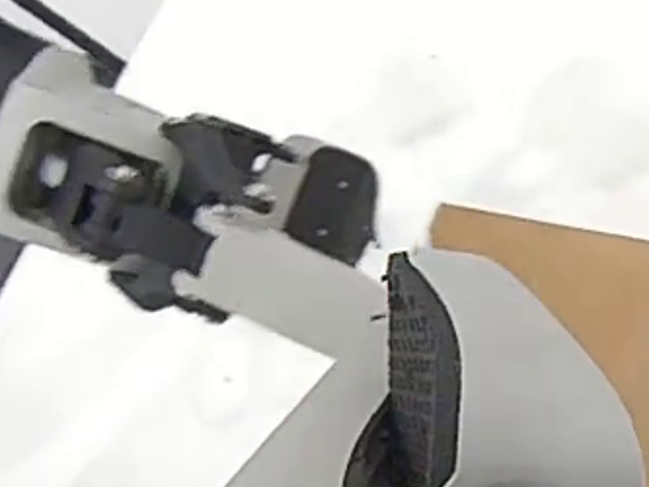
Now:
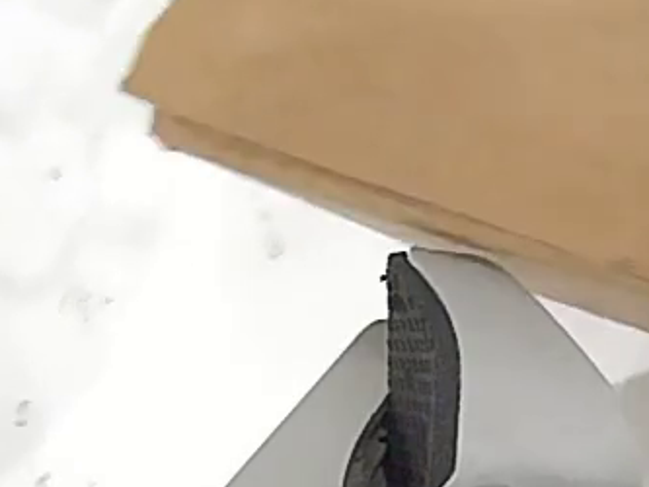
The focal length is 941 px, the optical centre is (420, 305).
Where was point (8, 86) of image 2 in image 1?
[254, 397]
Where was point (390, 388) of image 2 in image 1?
on the gripper
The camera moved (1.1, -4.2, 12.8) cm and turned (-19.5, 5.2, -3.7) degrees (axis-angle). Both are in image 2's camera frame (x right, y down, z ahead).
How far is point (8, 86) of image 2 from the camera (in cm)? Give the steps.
In image 1: (254, 397)
Lens distortion: small
With the camera's turn undone = (254, 397) rotated by (19.5, -5.2, 3.7) degrees = (162, 56)
Parallax in x = 162 - 8 = 154 px
Pixels from centre = 162 - 420 = -258 px
Depth = (focal length × move right - pixels from centre × move ahead) / parallax = (941 × 1.1 - (-258) × 12.8) / 154 = (1035.1 - (-3302.4)) / 154 = 4337.5 / 154 = 28.2 cm
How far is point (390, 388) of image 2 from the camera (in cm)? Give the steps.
In image 1: it moves with the camera, so can't triangulate
Depth by eye ≈ 11.4 cm
